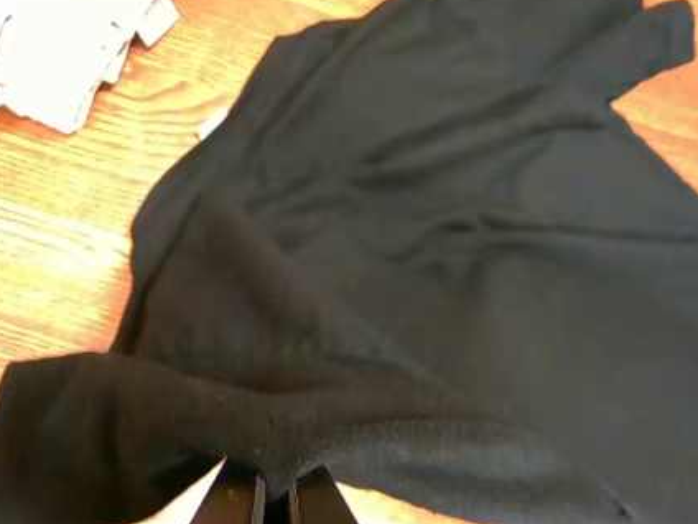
Q: Say which is more distant from the camera: pixel (489,218) or pixel (152,313).
A: Pixel (489,218)
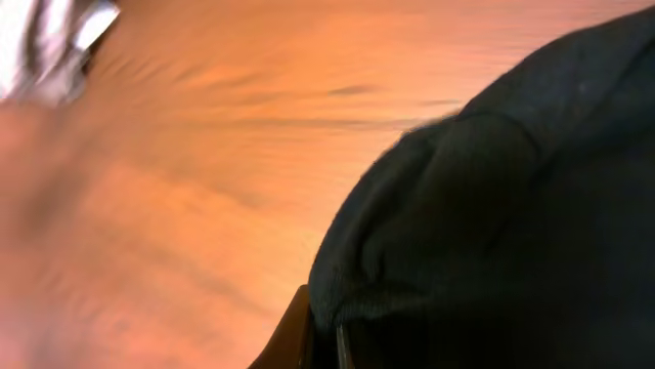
Q: Say which is more distant from the camera: pixel (213,242) or pixel (104,37).
A: Pixel (104,37)
